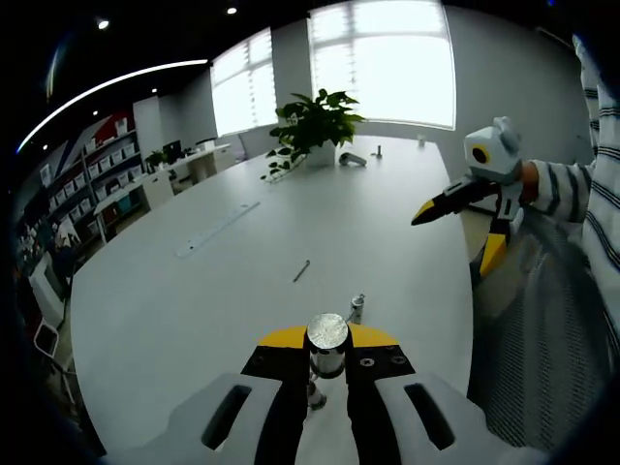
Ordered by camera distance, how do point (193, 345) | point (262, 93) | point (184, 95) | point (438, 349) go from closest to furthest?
point (438, 349)
point (193, 345)
point (262, 93)
point (184, 95)

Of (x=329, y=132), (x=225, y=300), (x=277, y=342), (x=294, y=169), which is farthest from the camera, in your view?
(x=294, y=169)

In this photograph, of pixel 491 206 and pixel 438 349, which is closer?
pixel 438 349

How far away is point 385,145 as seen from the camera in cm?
132.5

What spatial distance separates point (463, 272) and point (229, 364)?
1.292ft

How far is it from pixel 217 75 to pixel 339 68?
275.1 cm

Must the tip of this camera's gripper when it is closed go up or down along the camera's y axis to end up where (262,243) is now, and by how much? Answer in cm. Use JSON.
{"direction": "up", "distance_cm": 4.3}

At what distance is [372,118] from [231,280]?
8.073 feet

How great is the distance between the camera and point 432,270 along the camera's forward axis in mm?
314

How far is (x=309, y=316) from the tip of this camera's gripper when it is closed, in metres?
0.162

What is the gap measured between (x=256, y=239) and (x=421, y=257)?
0.344 metres

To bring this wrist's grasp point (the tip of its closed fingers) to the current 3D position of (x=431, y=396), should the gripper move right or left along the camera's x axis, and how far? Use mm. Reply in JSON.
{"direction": "right", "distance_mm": 32}

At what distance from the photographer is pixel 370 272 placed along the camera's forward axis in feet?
1.077

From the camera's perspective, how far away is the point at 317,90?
87.02 inches

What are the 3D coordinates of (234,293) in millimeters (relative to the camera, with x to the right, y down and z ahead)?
(-147, 94, 308)

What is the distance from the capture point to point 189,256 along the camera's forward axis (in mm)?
399

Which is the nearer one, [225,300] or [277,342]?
[277,342]

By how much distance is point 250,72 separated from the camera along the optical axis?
8.104 feet

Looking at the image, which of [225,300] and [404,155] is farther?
[404,155]

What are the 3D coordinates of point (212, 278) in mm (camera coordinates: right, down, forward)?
(-208, 79, 338)

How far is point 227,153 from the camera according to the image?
2.883 meters

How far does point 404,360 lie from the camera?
68 mm

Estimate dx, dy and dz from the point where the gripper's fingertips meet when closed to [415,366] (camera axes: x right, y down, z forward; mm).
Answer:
(105, 95, 72)

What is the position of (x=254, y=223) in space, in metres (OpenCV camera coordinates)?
(-0.176, -0.033, 0.499)

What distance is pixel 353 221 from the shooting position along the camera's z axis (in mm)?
470

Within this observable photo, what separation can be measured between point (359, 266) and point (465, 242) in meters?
0.249

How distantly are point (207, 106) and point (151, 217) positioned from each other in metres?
4.211
